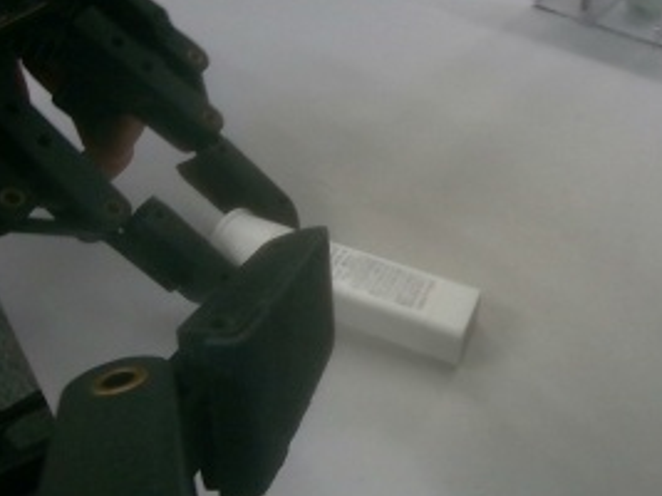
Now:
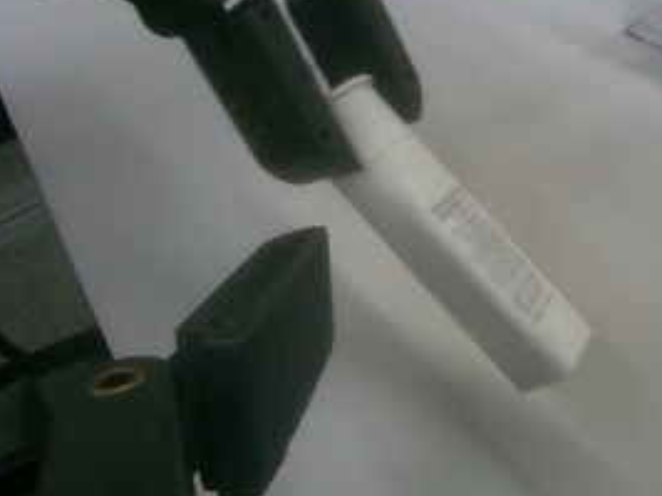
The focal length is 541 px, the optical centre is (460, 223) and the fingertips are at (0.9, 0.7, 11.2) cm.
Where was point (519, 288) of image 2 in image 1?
[401, 291]
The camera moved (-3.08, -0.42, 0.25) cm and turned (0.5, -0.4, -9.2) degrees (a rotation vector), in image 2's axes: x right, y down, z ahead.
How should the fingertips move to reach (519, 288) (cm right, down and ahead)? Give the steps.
In image 1: (401, 291)
Lens distortion: small
With the camera's turn undone = (401, 291) rotated by (-0.5, 0.4, 9.2) degrees = (394, 286)
Disparity in x = 394 − 519 = -125 px
Pixels from centre = 394 − 460 = -66 px
Depth = (focal length × move right − pixels from centre × move ahead) / disparity = (541 × (-3.08) − (-66) × 0.25) / (-125) = (-1666.28 − (-16.5)) / (-125) = -1649.78 / (-125) = 13.2 cm
Right of the camera = (x − centre x) × depth / focal length = (519 − 460) × 13.2 / 541 = 1.4 cm
Down from the camera = (y − centre y) × depth / focal length = (288 − 223) × 13.2 / 541 = 1.6 cm
From the fingertips = (right, down, depth) − fingertips = (1.4, 1.6, 13.2) − (0.9, 0.7, 11.2) = (0.5, 0.9, 2.0) cm
Would closing now pinch that exact spot? no
